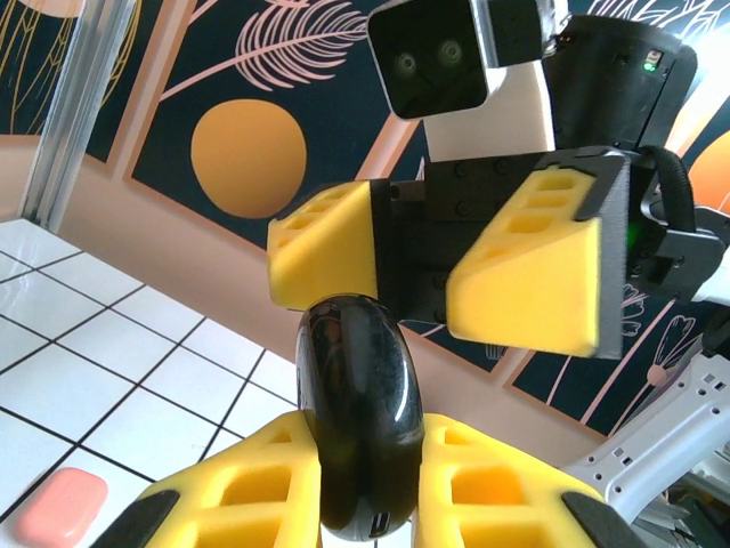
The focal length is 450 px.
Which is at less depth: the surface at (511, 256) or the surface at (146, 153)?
The surface at (511, 256)

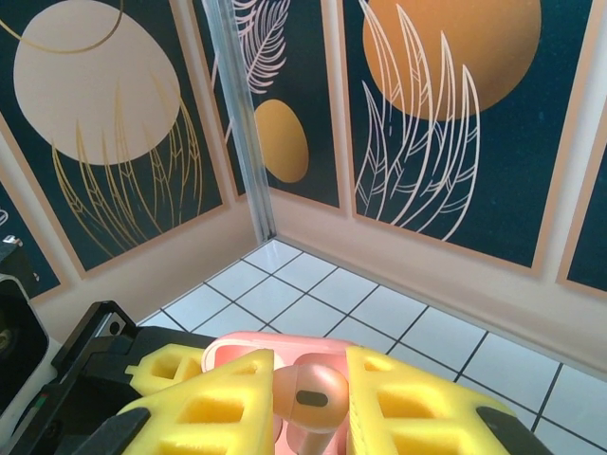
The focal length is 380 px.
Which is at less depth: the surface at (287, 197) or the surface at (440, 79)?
The surface at (440, 79)

